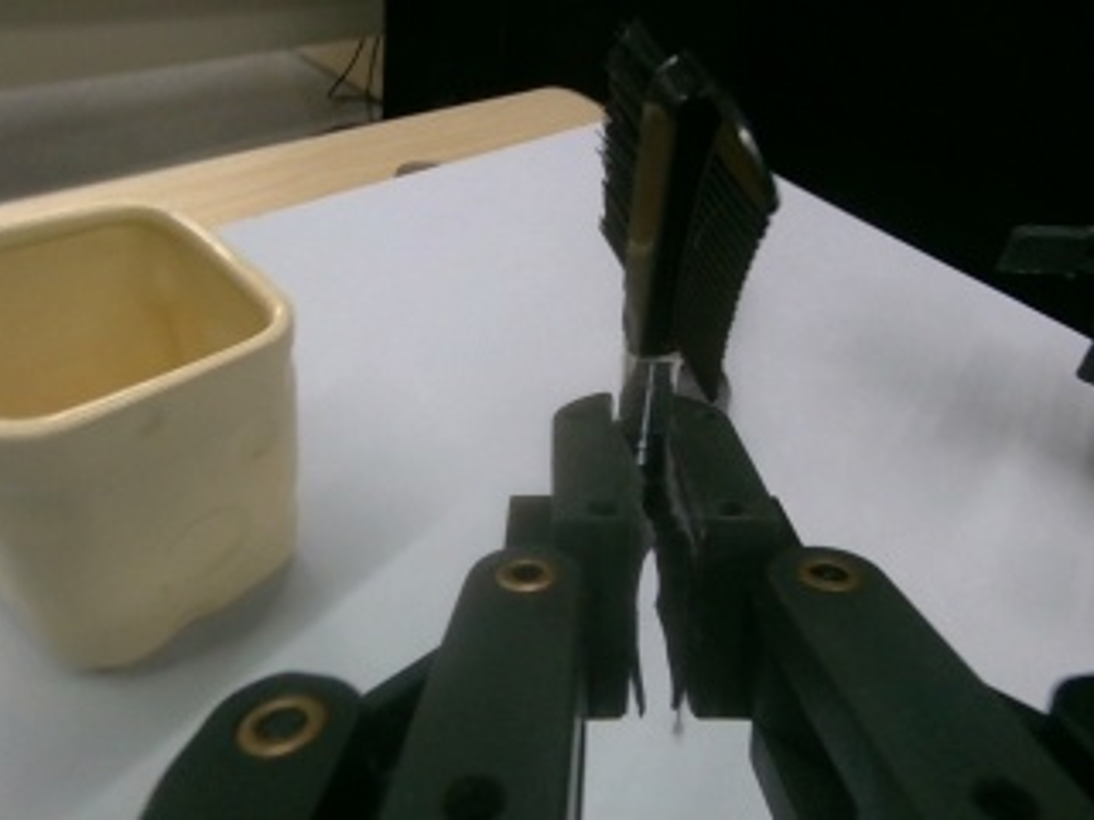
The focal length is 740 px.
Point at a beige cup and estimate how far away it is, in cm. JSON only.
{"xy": [76, 336], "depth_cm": 22.9}
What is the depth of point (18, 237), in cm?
19.9
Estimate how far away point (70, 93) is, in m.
1.36
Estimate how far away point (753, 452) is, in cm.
36.9
